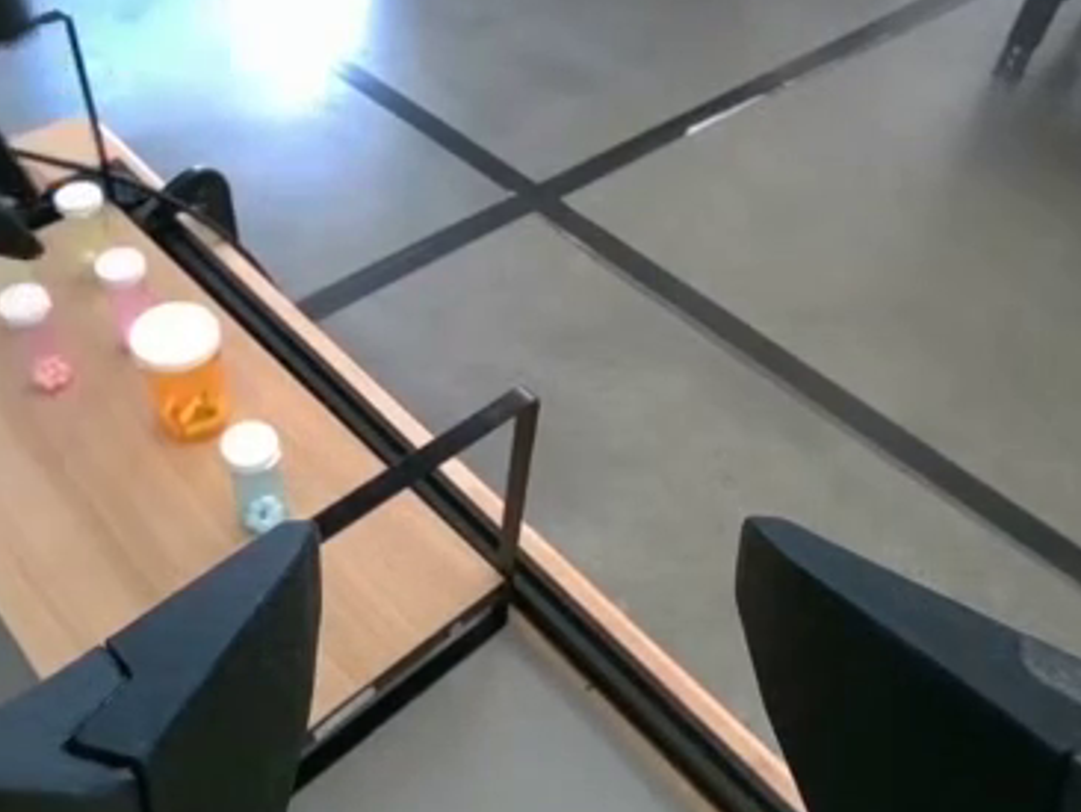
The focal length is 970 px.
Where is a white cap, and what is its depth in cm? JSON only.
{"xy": [175, 338], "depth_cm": 48.0}
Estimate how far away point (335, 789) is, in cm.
44.6
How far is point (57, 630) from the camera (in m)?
0.45
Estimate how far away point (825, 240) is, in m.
2.10
